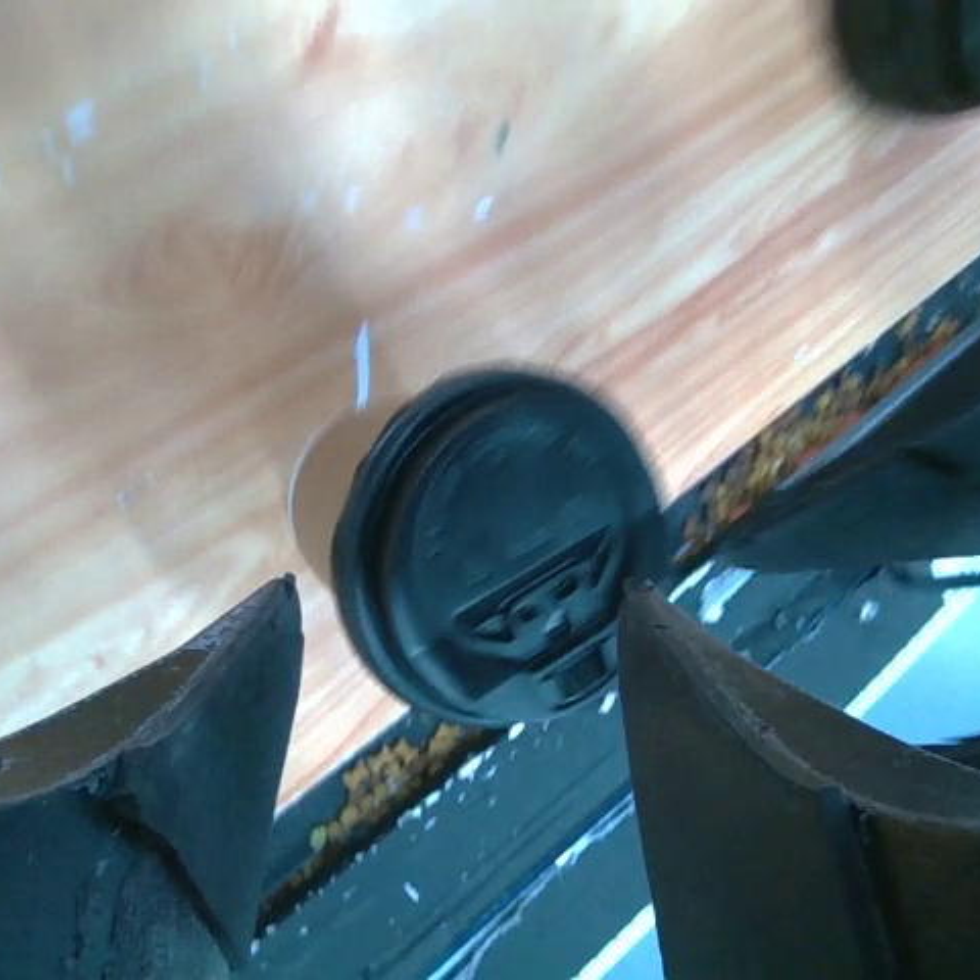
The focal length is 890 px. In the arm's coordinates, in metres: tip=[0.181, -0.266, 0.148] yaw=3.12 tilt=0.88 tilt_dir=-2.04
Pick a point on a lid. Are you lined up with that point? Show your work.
Lid: pixel (503, 525)
Going straight down, the gripper lands at: (346, 549)
Offset right in the picture ≈ 0.035 m
Offset up in the picture ≈ 0.005 m
Picture right, in the arm's axes = (cos(yaw), sin(yaw)) = (cos(3.12), sin(3.12)) = (-1.000, 0.022)
Picture up, in the arm's axes = (-sin(yaw), cos(yaw)) = (-0.022, -1.000)
Move = offset right * picture right + offset up * picture up = 0.035 * (-1.000, 0.022) + 0.005 * (-0.022, -1.000) = (-0.035, -0.004) m
Target = tip + move = (0.181, -0.266) + (-0.035, -0.004) = (0.146, -0.270) m
Distance to move = sqrt((-0.035)^2 + (-0.004)^2) = 0.035 m
Lined up (within 0.02 m)? 0.035 >= 0.02, so no
